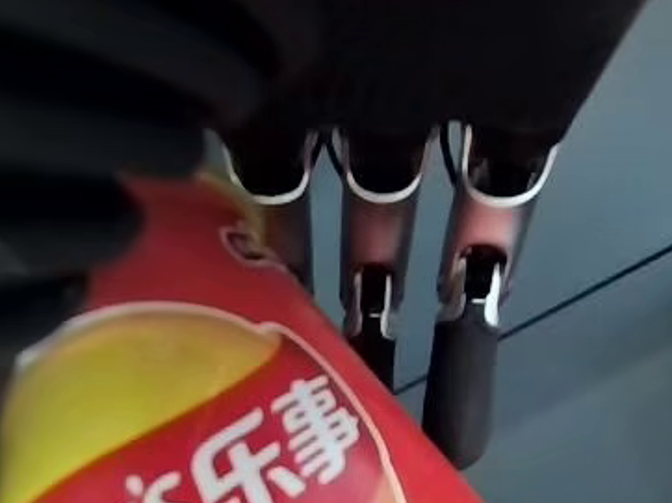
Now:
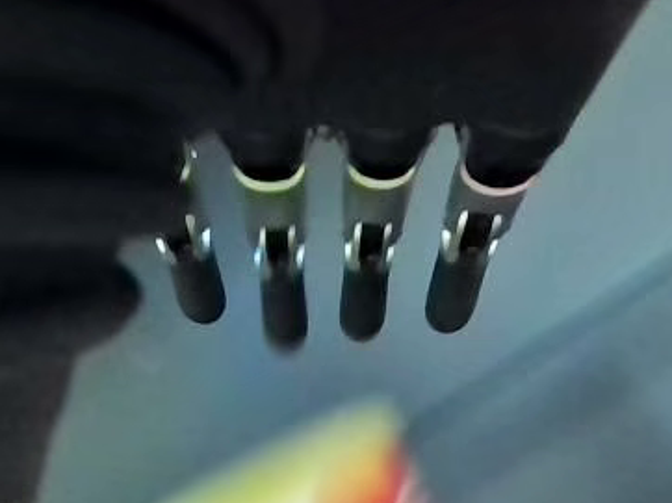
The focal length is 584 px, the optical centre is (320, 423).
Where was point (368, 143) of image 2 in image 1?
on the gripper
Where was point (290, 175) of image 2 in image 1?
on the gripper
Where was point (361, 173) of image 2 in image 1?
on the gripper
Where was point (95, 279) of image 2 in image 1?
on the gripper
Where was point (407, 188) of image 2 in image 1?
on the gripper
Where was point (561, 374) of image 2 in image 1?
out of view
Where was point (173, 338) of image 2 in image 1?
hidden
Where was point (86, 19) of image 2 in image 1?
on the gripper
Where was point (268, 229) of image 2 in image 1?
on the gripper
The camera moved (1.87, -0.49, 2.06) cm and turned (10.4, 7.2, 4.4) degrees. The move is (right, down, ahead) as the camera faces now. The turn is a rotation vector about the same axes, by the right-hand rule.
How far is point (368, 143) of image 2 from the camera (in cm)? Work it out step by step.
Same point in image 1: it moves with the camera, so can't triangulate
Depth by eye ≈ 10.4 cm
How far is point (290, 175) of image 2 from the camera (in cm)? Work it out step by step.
Same point in image 1: it moves with the camera, so can't triangulate
Depth by eye ≈ 10.9 cm
